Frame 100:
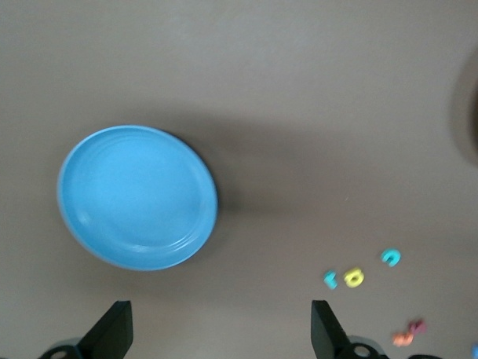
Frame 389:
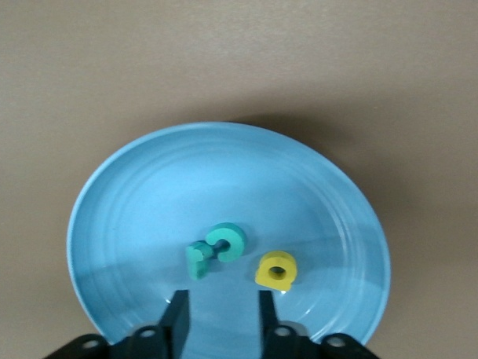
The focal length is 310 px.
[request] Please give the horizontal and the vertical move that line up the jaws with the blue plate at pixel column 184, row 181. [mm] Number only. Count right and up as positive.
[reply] [-24, 67]
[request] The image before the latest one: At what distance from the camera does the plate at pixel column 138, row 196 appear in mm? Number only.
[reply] 402
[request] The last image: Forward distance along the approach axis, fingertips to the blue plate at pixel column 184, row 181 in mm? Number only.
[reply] 25
